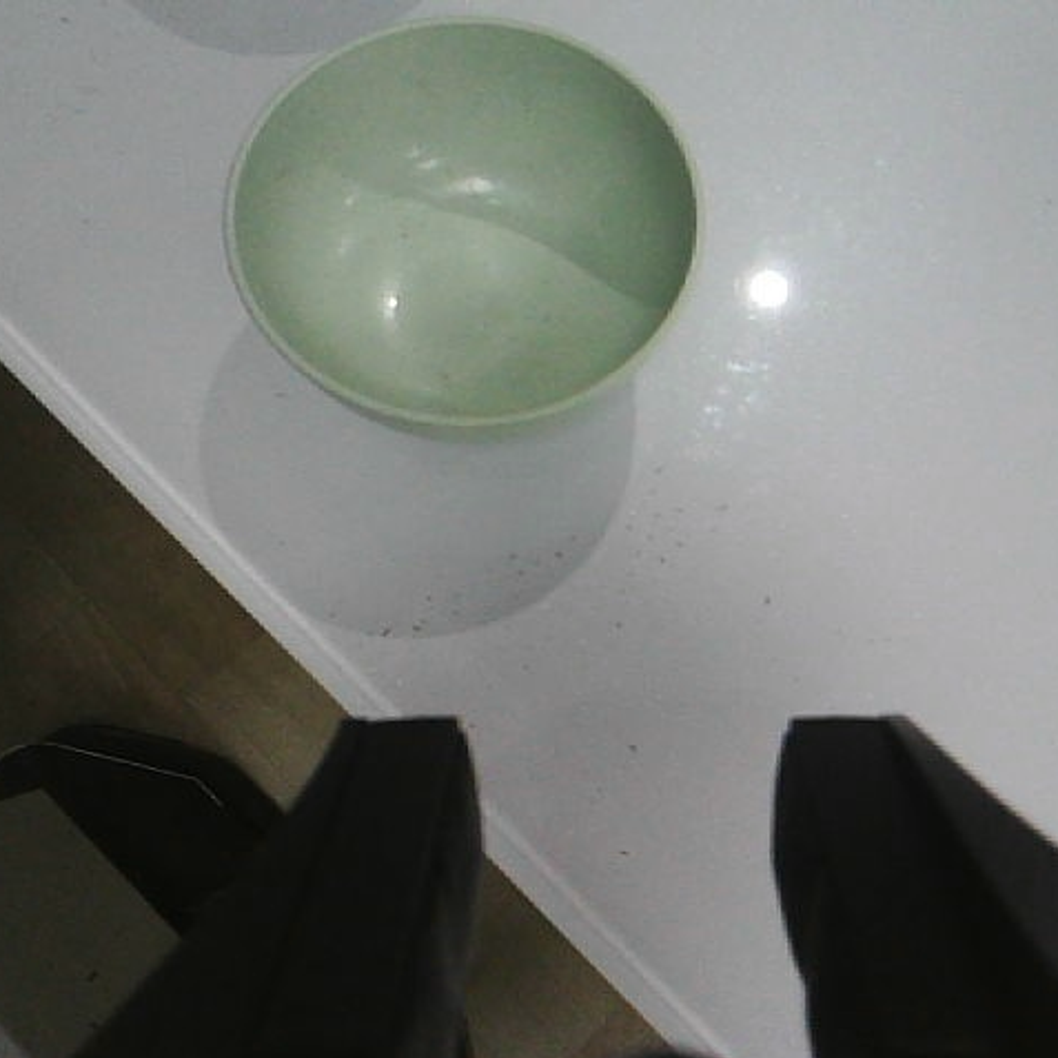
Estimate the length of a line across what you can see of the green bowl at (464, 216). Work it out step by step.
Actual size ≈ 12.1 cm
Edge pixels: (231, 225), (695, 225)
Size in pixels = 695 − 231 = 464 px
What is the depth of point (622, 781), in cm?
30.6
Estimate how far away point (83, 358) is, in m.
0.347
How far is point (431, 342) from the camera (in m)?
0.340
